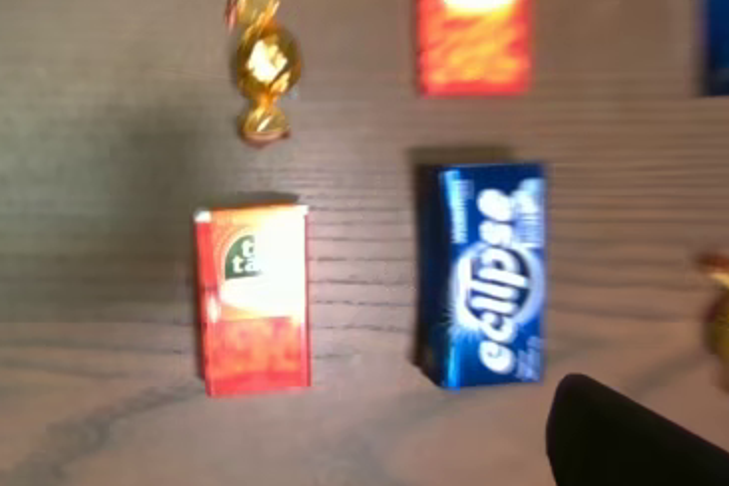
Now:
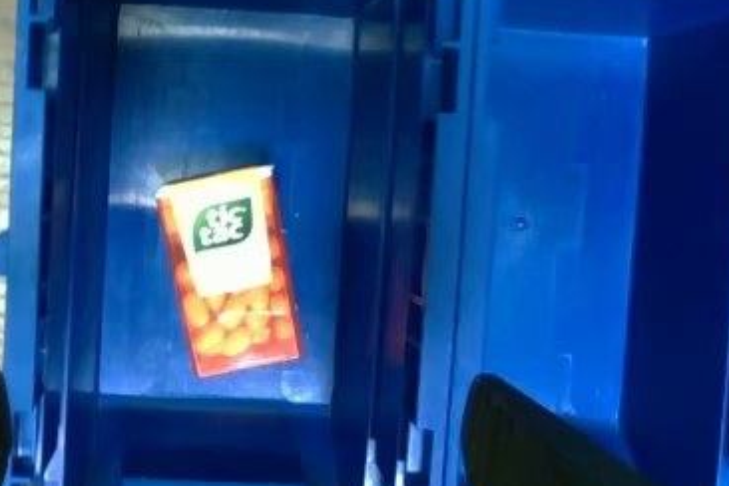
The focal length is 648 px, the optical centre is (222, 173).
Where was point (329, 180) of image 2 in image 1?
out of view
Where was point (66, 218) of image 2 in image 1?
out of view
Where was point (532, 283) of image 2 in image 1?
out of view
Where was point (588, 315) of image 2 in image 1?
out of view
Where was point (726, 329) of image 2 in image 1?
out of view
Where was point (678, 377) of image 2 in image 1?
out of view
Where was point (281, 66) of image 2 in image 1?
out of view
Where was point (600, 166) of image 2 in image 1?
out of view
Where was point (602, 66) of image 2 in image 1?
out of view
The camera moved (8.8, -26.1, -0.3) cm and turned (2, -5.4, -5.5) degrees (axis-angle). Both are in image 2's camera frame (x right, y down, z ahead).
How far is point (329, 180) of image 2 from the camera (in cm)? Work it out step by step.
Match in image 1: out of view, so can't triangulate
Depth ≈ 21.9 cm
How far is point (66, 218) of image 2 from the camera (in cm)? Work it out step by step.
Match in image 1: out of view, so can't triangulate
Depth ≈ 15.8 cm
